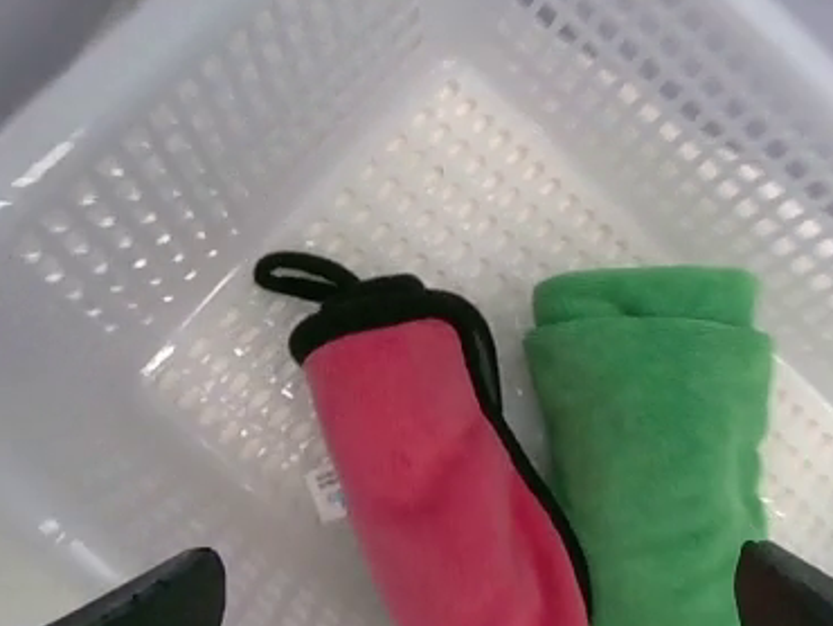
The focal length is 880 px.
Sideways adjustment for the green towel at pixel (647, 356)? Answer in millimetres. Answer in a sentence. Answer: The side-to-side move that centers the gripper on the green towel at pixel (647, 356) is 45 mm right.
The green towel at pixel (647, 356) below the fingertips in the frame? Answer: No.
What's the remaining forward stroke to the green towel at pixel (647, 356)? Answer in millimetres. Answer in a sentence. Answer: Counting only the direction the gripper points, the green towel at pixel (647, 356) is ahead of the jaw tips by 112 mm.
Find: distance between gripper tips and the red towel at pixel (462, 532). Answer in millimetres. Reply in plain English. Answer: Straight-line range from the fingertips to the red towel at pixel (462, 532): 117 mm.
